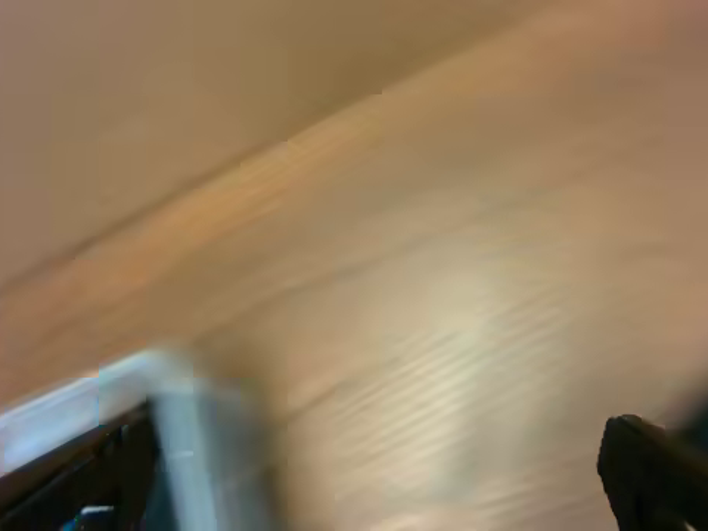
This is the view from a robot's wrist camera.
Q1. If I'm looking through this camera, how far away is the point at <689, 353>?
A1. 34.8 cm

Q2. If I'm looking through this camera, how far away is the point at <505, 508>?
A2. 35.8 cm

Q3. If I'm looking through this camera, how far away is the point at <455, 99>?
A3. 46.4 cm

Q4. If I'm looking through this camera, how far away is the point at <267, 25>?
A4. 39.6 cm

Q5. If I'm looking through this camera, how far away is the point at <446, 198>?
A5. 43.9 cm

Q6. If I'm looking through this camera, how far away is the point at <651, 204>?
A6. 38.4 cm

